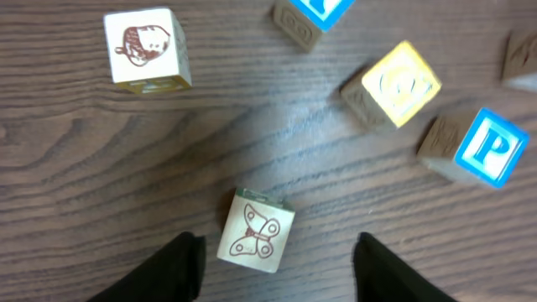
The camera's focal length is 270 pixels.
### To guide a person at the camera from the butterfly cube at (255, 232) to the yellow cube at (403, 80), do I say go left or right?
right

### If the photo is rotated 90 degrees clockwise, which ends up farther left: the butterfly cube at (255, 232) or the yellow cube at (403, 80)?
the butterfly cube

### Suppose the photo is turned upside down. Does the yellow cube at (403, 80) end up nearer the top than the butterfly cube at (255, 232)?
no

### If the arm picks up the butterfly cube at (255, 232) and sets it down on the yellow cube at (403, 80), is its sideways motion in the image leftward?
no

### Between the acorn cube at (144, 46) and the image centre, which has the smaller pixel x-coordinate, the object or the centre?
the object

